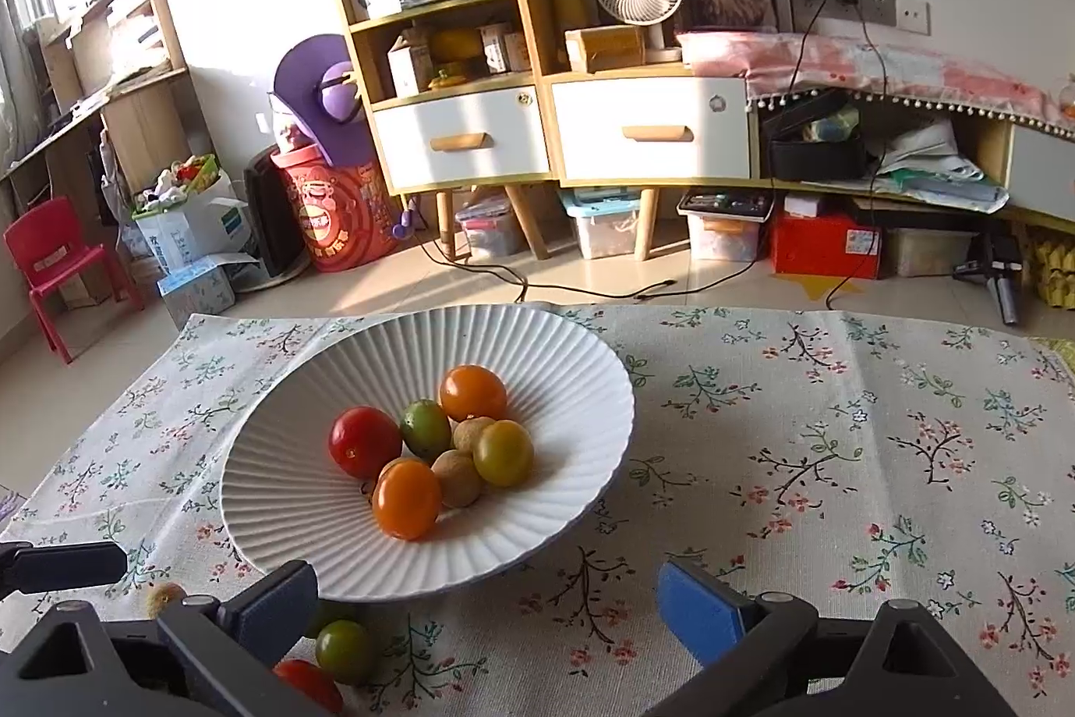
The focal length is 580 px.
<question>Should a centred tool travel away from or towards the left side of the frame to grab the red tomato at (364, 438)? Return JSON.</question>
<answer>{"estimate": "towards"}</answer>
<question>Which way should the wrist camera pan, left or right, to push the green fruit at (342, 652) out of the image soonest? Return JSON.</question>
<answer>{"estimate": "right"}</answer>
